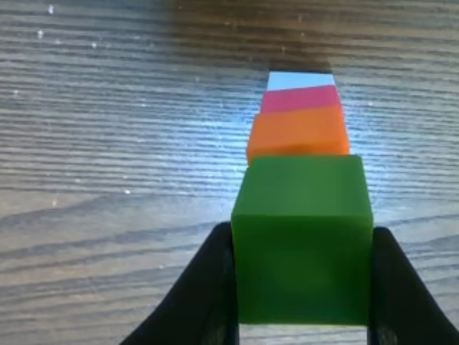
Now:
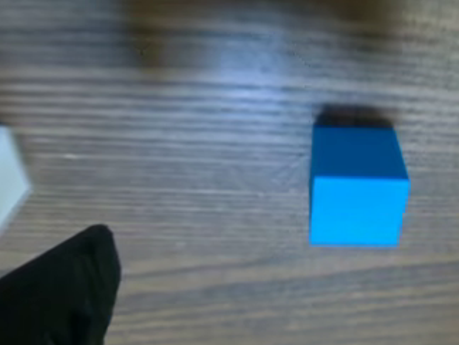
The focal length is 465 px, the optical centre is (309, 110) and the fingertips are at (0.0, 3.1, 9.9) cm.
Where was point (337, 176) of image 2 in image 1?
out of view
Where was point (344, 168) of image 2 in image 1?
out of view
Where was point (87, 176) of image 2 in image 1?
[378, 122]
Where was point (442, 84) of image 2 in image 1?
out of view
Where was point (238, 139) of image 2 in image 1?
out of view
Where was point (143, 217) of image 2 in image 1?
[410, 163]
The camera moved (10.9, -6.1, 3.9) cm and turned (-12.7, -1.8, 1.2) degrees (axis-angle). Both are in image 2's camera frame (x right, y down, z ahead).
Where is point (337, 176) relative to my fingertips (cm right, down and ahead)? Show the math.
Match in image 1: out of view, so can't triangulate
Estimated depth ≈ 12.4 cm
Right of the camera = (x - centre x) × depth / focal length = (337 - 309) × 12.4 / 465 = 0.7 cm
Down from the camera = (y - centre y) × depth / focal length = (176 - 110) × 12.4 / 465 = 1.8 cm
Offset = (right, down, depth) - fingertips = (0.7, 1.8, 12.4) - (0.0, 3.1, 9.9) = (0.7, -1.3, 2.5) cm
Would closing now pinch that exact spot? no
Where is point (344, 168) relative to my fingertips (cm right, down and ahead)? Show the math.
Match in image 1: out of view, so can't triangulate
Estimated depth ≈ 12.7 cm
Right of the camera = (x - centre x) × depth / focal length = (344 - 309) × 12.7 / 465 = 1.0 cm
Down from the camera = (y - centre y) × depth / focal length = (168 - 110) × 12.7 / 465 = 1.6 cm
Offset = (right, down, depth) - fingertips = (1.0, 1.6, 12.7) - (0.0, 3.1, 9.9) = (1.0, -1.5, 2.8) cm
Would closing now pinch that exact spot? no
